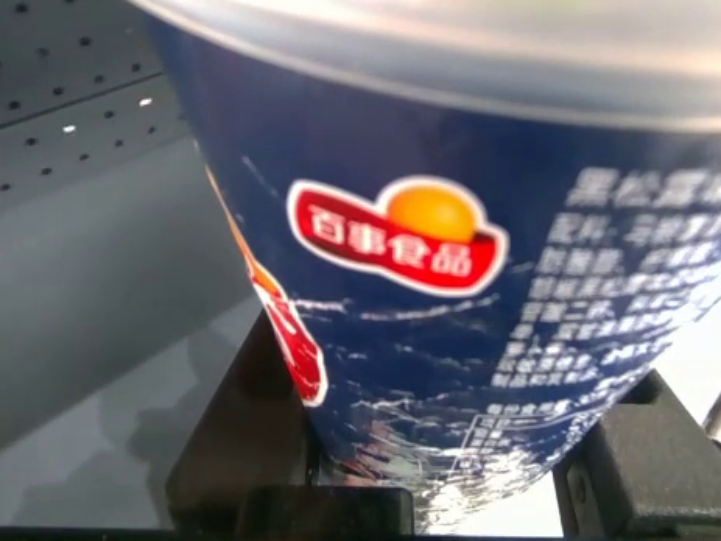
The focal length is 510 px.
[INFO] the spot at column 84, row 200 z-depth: 13 in.
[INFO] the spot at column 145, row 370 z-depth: 10 in.
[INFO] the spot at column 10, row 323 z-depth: 10 in.
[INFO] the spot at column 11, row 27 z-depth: 11 in.
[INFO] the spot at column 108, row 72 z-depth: 13 in.
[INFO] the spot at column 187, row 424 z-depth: 10 in.
